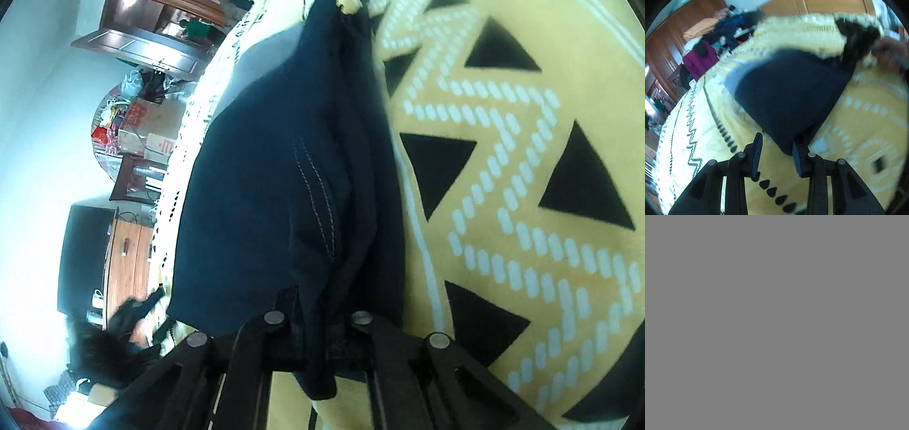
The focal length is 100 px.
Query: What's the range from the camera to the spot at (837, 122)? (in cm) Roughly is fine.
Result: 12
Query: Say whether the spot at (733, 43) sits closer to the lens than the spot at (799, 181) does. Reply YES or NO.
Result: NO
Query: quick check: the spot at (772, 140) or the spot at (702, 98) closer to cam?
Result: spot at (772, 140)
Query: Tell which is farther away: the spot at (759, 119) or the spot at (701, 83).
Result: spot at (701, 83)
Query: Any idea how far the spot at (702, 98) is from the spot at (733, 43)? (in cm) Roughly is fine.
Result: 111
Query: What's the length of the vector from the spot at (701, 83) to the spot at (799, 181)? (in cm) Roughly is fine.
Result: 93
